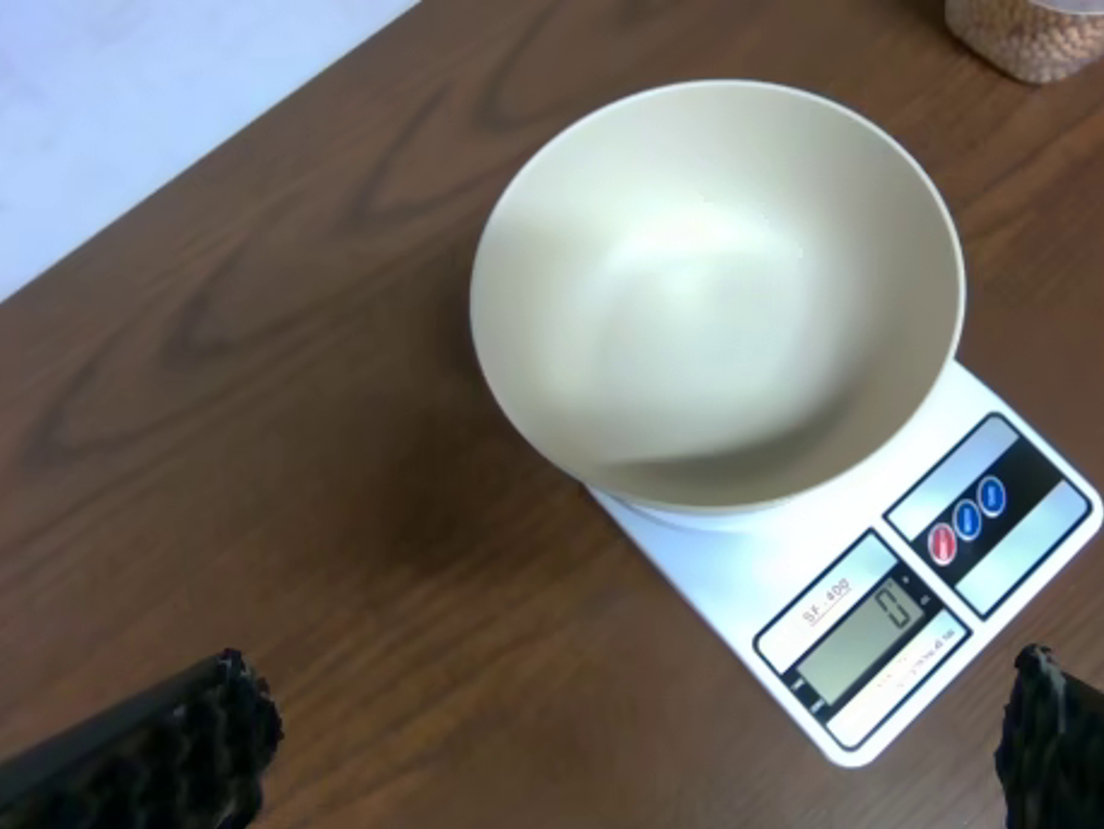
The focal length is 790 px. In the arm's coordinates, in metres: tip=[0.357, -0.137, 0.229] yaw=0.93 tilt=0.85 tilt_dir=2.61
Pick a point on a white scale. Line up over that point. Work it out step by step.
White scale: pixel (859, 586)
Going straight down, the gripper lands at: (707, 740)
Error right in the image ≈ 0.062 m
Error up in the image ≈ 0.057 m
Image right, in the arm's axes = (cos(yaw), sin(yaw)) = (cos(0.93), sin(0.93)) = (0.598, 0.802)
Image up, in the arm's axes = (-sin(yaw), cos(yaw)) = (-0.802, 0.598)
Move = error right × image right + error up × image up = 0.062 × (0.598, 0.802) + 0.057 × (-0.802, 0.598) = (-0.009, 0.084) m
Goal = tip + move = (0.357, -0.137) + (-0.009, 0.084) = (0.348, -0.053) m
Length of the move = √((-0.009)² + 0.084²) = 0.084 m
Lined up before moving (within 0.02 m)? 0.084 ≥ 0.02, so no
